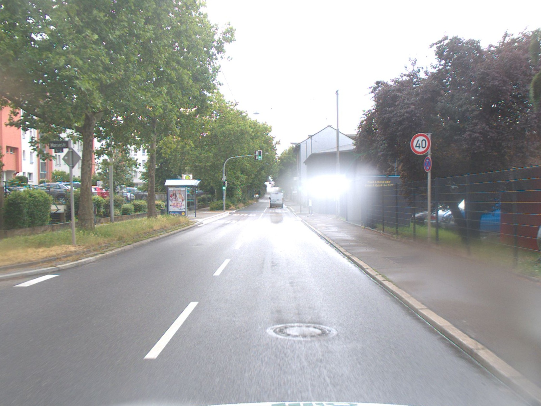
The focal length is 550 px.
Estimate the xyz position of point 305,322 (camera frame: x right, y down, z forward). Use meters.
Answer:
(0.45, 1.46, 6.97)

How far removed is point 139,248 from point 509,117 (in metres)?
11.7

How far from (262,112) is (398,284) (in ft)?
95.0

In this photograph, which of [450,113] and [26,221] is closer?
[450,113]

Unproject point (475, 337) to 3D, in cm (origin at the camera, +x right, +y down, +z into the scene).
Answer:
(222, 138, 585)

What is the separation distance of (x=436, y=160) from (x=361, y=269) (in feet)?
26.7

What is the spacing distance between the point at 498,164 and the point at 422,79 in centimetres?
434

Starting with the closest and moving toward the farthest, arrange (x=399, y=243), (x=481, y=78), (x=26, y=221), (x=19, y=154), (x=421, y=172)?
(x=481, y=78) → (x=399, y=243) → (x=421, y=172) → (x=26, y=221) → (x=19, y=154)

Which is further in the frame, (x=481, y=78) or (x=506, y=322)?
(x=481, y=78)

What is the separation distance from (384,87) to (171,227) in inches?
511

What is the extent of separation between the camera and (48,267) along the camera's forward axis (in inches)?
470

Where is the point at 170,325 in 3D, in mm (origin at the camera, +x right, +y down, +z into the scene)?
(-1229, 1430, 6750)

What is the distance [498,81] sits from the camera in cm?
1480

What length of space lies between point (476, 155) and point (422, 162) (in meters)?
1.74

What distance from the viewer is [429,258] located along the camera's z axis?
13.0 meters

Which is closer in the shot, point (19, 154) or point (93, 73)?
point (93, 73)

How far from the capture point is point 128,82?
1786 cm

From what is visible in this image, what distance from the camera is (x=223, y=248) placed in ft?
56.9

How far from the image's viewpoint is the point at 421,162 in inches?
714

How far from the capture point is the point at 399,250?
15168 mm

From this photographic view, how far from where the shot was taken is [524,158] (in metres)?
15.8

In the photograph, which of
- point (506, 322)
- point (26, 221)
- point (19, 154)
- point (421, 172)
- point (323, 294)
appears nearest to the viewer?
point (506, 322)

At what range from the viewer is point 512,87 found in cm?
1449
